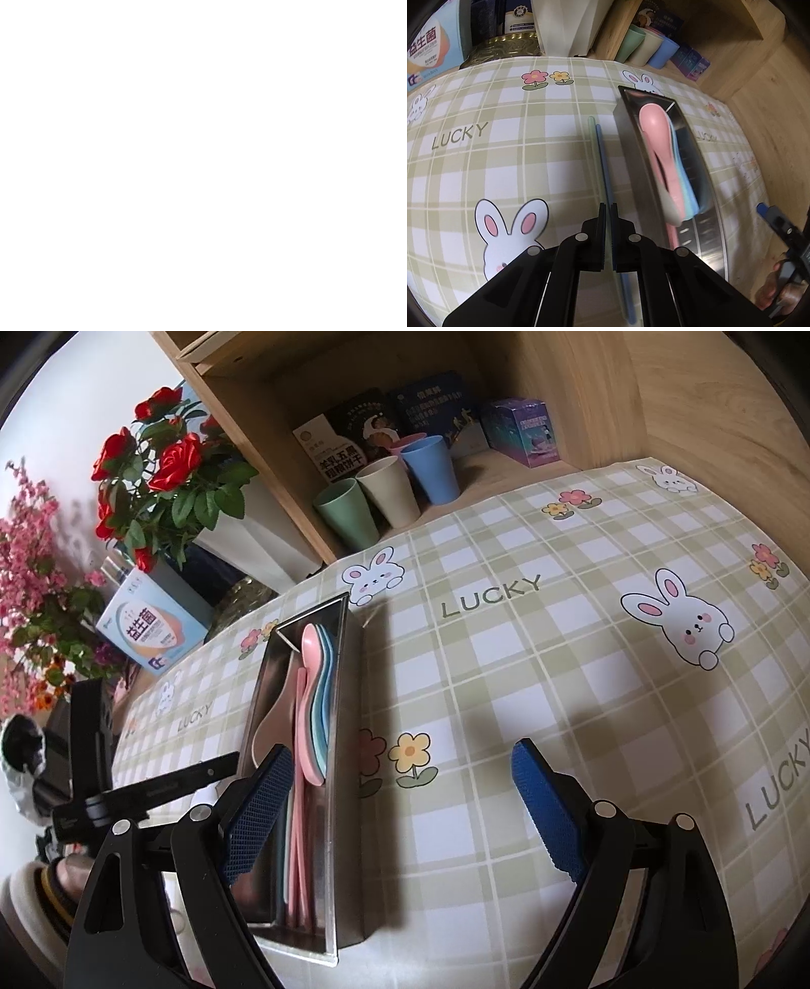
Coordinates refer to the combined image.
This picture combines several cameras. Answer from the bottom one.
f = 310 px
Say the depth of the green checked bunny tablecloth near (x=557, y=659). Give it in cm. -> 19.6 cm
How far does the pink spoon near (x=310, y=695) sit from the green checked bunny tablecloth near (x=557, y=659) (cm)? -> 19.0 cm
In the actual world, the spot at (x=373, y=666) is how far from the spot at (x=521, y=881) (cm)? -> 20.3 cm
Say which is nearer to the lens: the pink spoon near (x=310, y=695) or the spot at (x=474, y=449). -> the pink spoon near (x=310, y=695)
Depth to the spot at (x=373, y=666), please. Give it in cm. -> 27.0 cm
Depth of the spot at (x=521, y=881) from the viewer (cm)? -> 12.8 cm
